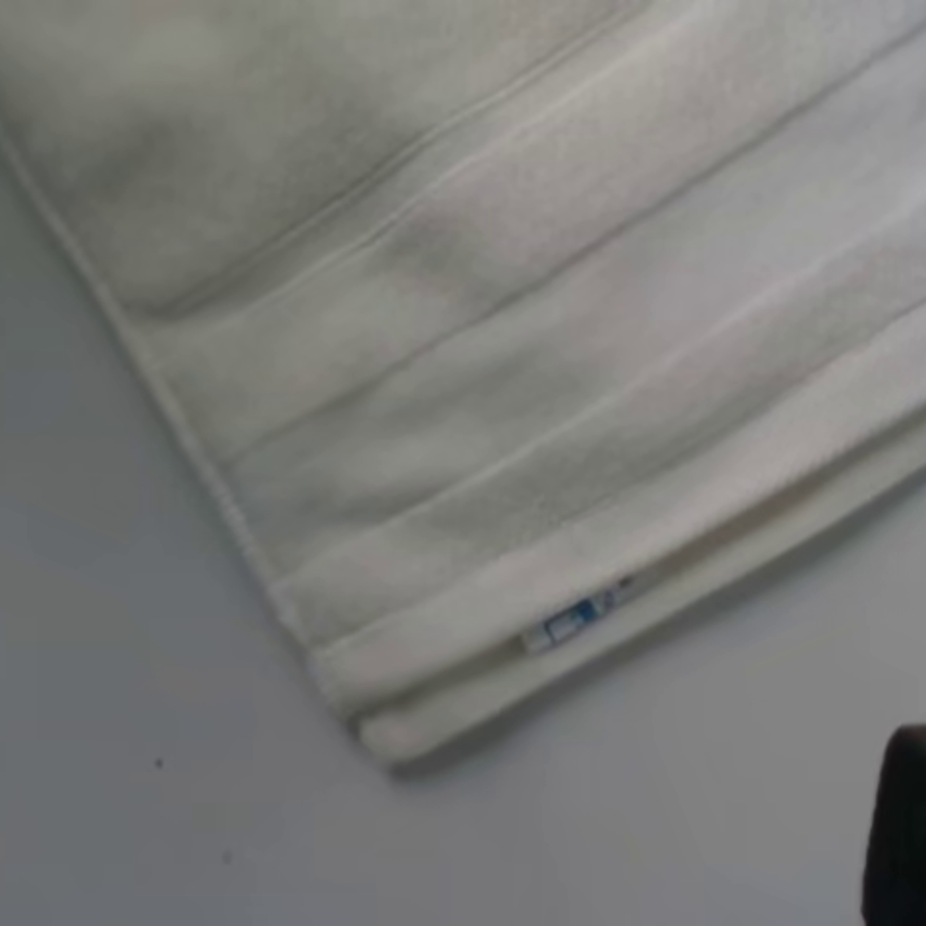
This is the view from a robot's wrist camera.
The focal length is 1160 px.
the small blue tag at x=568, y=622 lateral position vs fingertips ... 3.9 cm right
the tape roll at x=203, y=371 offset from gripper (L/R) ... tape roll not visible
